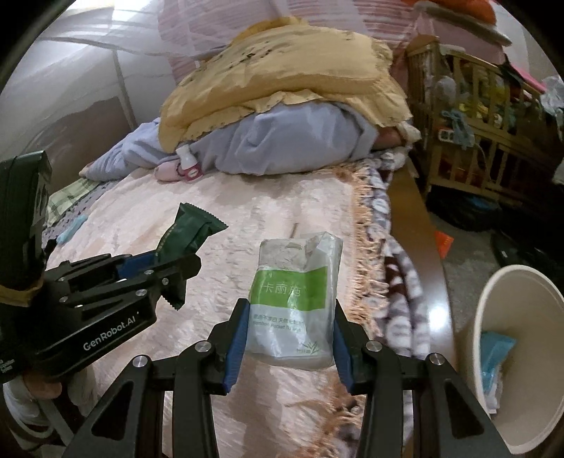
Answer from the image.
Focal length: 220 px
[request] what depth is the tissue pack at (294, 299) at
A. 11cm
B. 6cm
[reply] A.
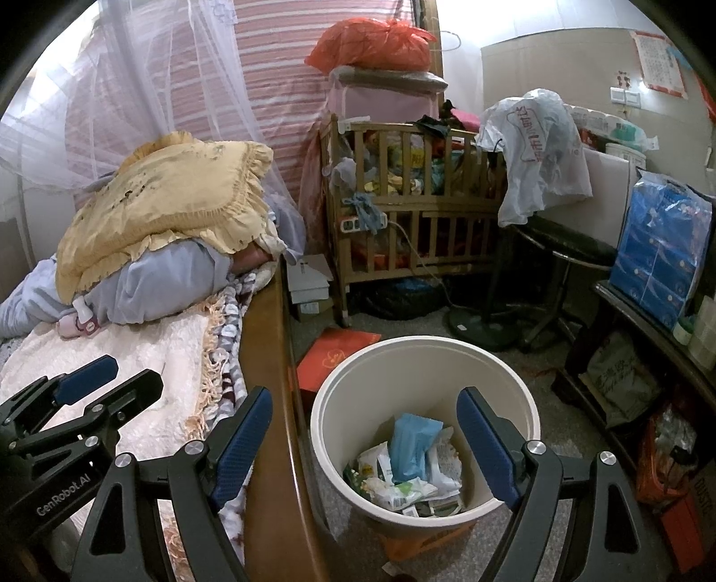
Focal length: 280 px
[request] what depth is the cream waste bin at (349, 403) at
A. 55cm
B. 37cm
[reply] B.
